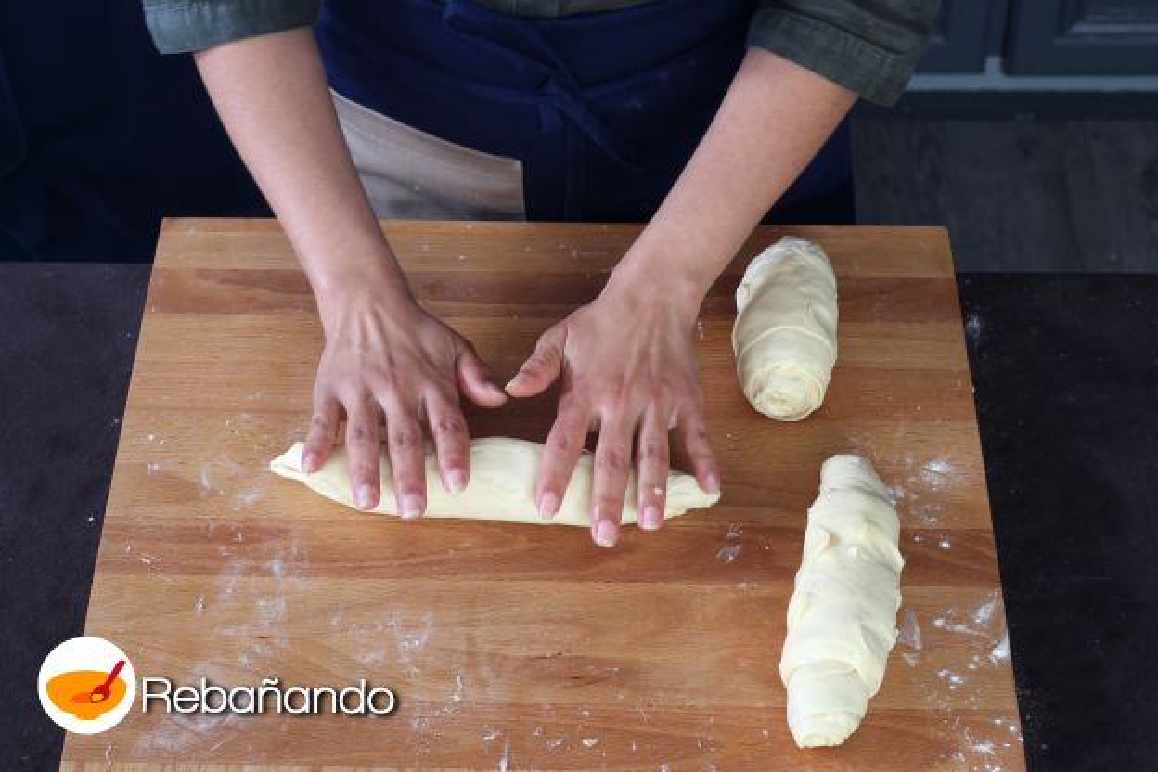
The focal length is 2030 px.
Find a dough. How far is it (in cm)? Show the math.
Position in the image: (492, 485)
Edges: (270, 466), (719, 496)
Span in the image = √((719 − 270)² + (496 − 466)²) = 450 px
True span ≈ 33.0 cm
Distance from the camera = focal length × true span / span in the image = 2030 × 33.0 / 450 = 148.9 cm
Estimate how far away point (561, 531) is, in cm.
150.1
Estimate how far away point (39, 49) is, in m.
2.063
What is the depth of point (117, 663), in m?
1.445
